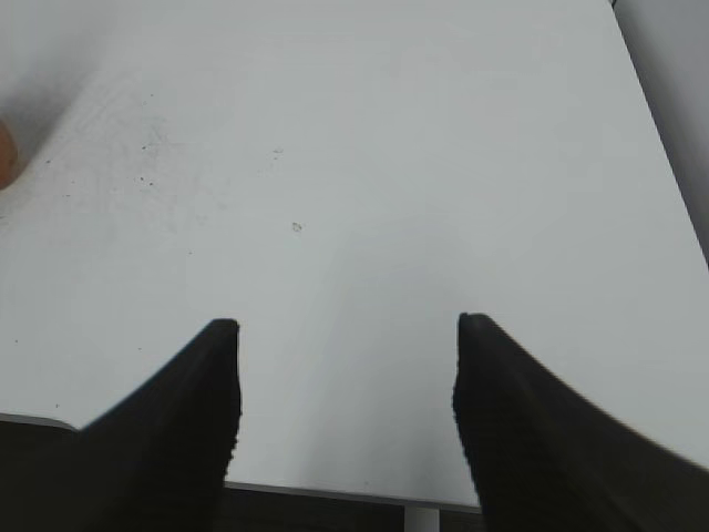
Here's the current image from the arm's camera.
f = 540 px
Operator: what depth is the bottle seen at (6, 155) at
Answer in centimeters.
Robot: 41.7 cm
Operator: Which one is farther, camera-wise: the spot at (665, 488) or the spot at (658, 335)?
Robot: the spot at (658, 335)
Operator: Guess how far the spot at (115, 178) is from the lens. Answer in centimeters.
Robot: 43.0 cm
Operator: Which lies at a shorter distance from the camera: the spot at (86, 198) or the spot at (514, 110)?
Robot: the spot at (86, 198)
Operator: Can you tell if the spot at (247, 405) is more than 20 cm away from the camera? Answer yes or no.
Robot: yes
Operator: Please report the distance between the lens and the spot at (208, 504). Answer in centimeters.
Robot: 9.5 cm
